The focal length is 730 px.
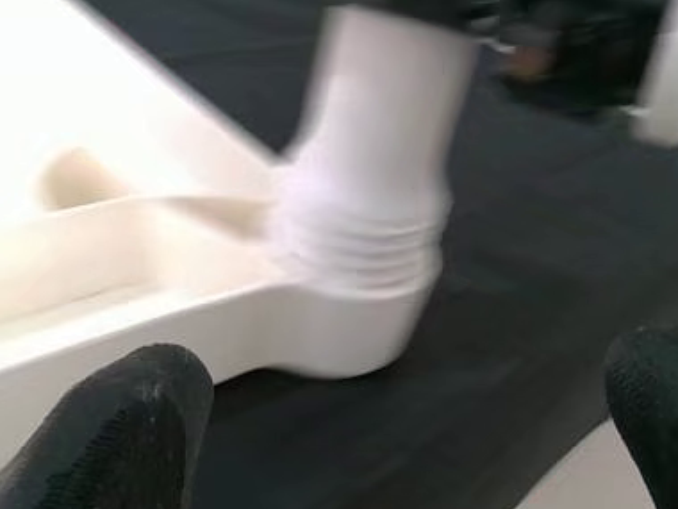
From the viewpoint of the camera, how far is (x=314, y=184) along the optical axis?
221mm

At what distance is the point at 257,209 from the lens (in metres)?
0.236

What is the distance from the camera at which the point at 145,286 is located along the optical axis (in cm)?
23.9

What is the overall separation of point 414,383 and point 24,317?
12.6cm

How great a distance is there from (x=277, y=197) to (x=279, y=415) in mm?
68

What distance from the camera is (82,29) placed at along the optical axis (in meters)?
0.348

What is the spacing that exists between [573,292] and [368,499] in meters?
0.157

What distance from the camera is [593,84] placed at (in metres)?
0.155

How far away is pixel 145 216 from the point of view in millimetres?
231

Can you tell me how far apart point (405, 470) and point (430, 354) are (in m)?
0.050

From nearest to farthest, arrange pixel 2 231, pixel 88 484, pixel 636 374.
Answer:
pixel 88 484, pixel 636 374, pixel 2 231

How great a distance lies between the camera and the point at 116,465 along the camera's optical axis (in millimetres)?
71

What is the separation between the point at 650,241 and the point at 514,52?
0.255m

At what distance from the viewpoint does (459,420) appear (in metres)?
0.249

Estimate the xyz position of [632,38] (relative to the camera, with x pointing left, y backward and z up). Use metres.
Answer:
(-0.060, -0.146, 0.044)

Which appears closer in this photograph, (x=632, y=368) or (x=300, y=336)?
(x=632, y=368)

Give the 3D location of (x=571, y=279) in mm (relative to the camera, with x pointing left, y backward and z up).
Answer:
(-107, -331, -12)

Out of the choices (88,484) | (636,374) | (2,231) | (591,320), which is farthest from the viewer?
(591,320)

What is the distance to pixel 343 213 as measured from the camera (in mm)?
221

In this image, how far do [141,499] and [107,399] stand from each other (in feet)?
0.037

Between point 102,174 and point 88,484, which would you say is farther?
point 102,174

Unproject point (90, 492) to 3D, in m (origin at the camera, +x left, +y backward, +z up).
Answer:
(0.023, -0.067, -0.022)

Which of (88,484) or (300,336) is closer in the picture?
(88,484)
